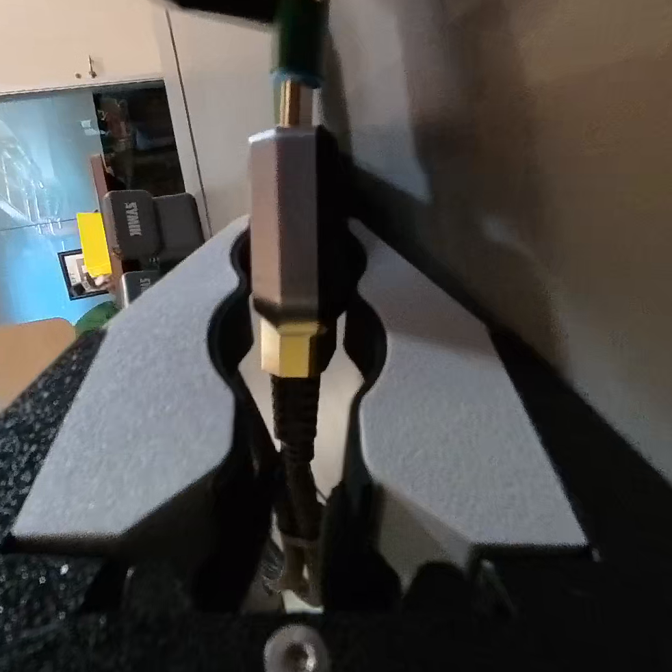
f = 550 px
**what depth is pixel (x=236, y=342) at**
The depth is 10.7 cm.

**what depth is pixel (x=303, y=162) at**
The depth is 9.8 cm.

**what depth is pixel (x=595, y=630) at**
The depth is 6.2 cm.

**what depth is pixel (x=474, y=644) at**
The depth is 5.6 cm.

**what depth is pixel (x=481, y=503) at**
The depth is 7.2 cm.

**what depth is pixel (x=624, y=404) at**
The depth is 8.1 cm.

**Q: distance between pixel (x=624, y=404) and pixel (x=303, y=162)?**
Close to 6.4 cm.

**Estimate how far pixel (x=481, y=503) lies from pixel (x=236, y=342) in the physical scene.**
5.5 cm or so.

